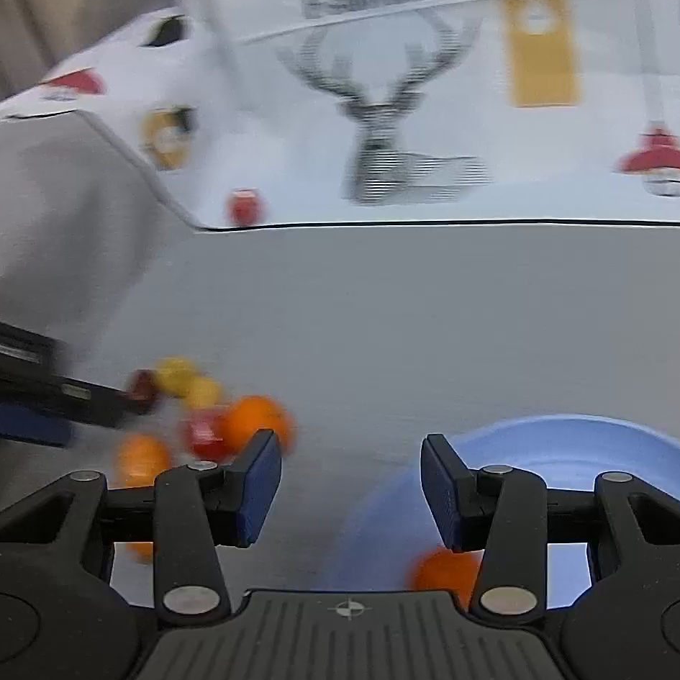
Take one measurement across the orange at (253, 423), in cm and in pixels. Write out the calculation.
Actual size ≈ 3.9 cm
Edges: (222, 424), (293, 423)
Size in the image = √((293 − 222)² + (424 − 423)²) = 71 px
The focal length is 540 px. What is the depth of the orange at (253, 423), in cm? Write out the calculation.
Depth = focal length × actual size ÷ size in the image = 540 × 3.9 ÷ 71 = 29.7 cm
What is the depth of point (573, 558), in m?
0.19
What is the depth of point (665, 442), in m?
0.21
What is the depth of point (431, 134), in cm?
46.1
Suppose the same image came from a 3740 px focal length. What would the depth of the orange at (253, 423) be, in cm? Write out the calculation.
Depth = focal length × actual size ÷ size in the image = 3740 × 3.9 ÷ 71 = 205.4 cm
